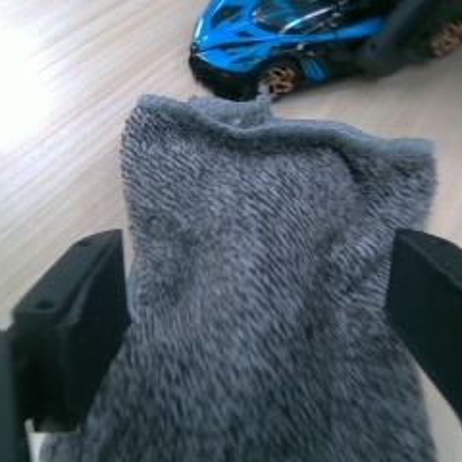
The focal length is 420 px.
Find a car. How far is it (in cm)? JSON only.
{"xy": [289, 39], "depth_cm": 19.4}
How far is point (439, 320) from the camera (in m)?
0.080
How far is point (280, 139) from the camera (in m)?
0.162
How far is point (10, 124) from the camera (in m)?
0.194
